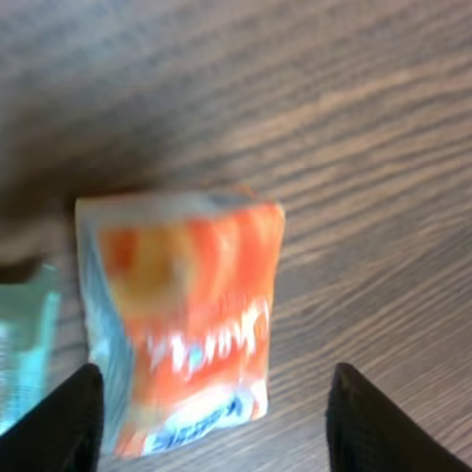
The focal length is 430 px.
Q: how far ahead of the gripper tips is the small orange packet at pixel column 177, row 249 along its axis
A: 28 mm
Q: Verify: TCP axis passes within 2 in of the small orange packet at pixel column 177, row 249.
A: yep
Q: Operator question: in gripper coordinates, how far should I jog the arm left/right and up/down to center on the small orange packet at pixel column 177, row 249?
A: left: 8 mm, up: 20 mm
